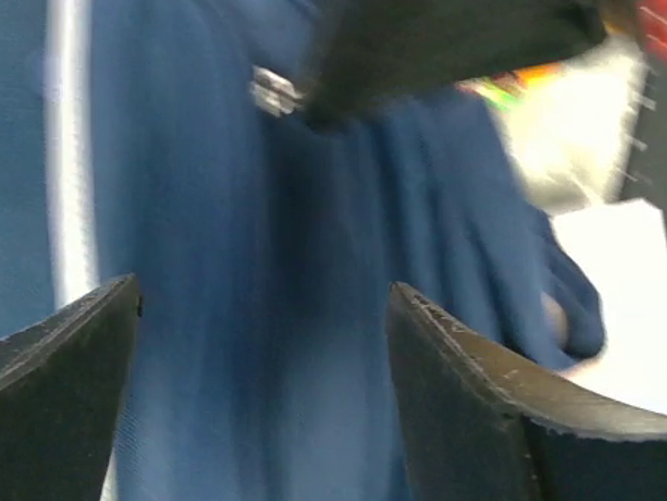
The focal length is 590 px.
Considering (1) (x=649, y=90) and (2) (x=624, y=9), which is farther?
(1) (x=649, y=90)

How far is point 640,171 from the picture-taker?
30.1cm

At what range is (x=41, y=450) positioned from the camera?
90 millimetres

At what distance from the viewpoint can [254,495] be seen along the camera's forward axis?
18.4 centimetres

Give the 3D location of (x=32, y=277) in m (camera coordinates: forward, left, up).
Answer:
(0.178, 0.095, -0.009)

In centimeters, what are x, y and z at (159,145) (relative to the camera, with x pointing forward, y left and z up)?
(17.5, 5.4, 3.2)

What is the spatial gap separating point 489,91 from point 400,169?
0.391ft

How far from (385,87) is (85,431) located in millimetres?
105

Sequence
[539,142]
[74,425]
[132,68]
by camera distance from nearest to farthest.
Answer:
[74,425]
[132,68]
[539,142]

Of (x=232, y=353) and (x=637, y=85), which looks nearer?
(x=232, y=353)

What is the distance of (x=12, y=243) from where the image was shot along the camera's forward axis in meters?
0.178

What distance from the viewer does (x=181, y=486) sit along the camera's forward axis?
17.6 centimetres

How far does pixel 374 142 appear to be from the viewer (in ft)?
0.629

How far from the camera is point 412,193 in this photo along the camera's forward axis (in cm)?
19.5

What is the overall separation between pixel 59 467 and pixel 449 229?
0.140 meters

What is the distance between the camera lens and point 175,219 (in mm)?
176

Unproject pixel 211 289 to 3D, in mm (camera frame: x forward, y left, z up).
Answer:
(179, 38, -12)

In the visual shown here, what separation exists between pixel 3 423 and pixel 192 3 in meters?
0.140

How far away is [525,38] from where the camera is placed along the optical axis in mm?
136

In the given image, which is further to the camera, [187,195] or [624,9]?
[187,195]

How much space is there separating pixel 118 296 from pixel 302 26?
10.8cm

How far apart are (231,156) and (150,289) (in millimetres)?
48

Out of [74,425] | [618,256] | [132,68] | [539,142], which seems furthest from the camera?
[539,142]
